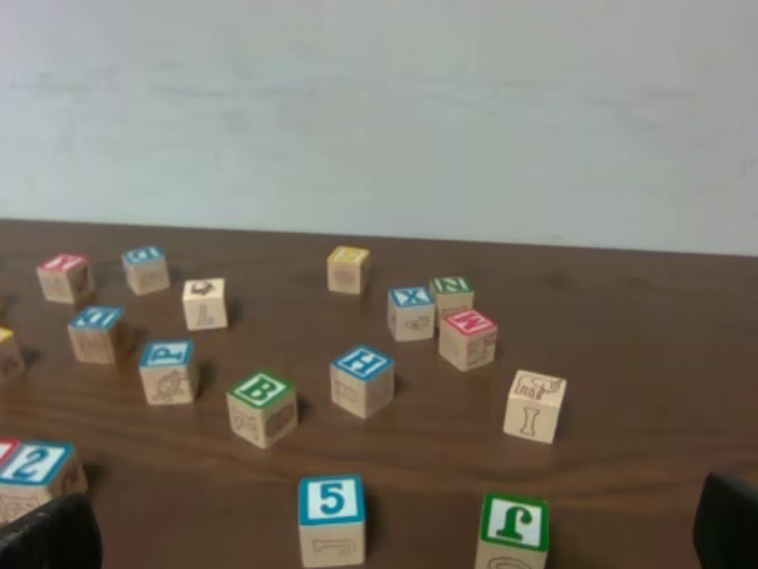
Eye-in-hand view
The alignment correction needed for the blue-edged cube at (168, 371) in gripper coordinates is 0.136m left and 0.108m down.
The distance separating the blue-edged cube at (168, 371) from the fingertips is 0.304m.
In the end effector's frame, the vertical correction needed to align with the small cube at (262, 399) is 0.109m down.
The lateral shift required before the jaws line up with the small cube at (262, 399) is 0.071m left.
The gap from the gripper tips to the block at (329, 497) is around 0.190m.
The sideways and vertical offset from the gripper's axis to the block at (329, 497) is 0.026m left and 0.118m down.
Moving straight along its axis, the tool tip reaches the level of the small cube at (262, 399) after 0.218m.
